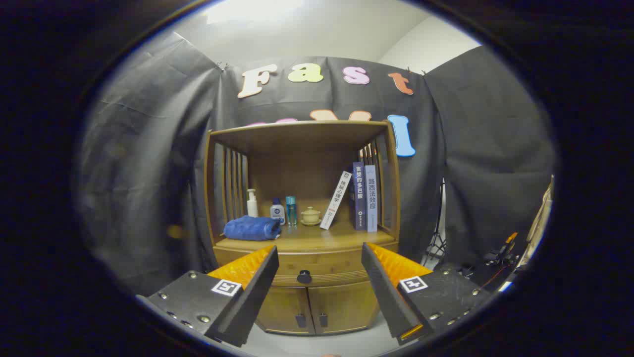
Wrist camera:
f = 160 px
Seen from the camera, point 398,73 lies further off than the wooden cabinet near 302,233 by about 39cm.
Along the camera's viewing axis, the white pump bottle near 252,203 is 62cm out.
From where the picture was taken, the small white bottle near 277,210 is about 66cm away.
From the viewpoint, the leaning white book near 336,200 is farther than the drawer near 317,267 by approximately 20cm.
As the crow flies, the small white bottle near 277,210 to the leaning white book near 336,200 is 26cm.
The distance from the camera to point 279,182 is 74cm.
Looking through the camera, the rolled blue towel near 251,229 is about 44cm away.
